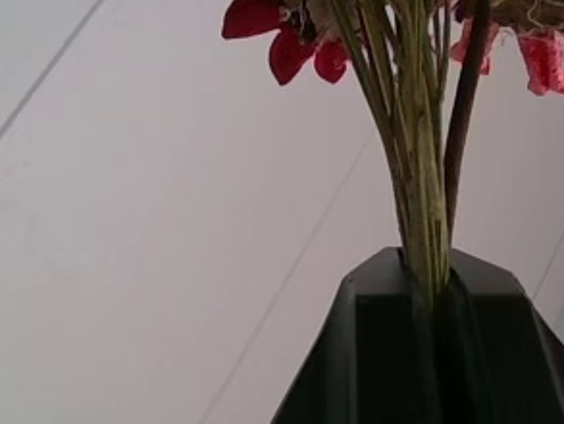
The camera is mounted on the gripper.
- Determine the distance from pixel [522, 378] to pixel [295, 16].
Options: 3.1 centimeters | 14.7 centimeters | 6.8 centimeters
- 6.8 centimeters
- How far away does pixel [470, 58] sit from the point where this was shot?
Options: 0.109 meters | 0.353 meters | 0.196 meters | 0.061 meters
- 0.109 meters
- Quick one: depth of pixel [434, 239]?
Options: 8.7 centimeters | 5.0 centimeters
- 8.7 centimeters
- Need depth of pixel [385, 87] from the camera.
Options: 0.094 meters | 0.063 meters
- 0.094 meters
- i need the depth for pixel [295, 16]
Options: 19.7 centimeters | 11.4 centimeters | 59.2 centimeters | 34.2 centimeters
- 11.4 centimeters
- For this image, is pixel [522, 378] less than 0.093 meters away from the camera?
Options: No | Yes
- Yes
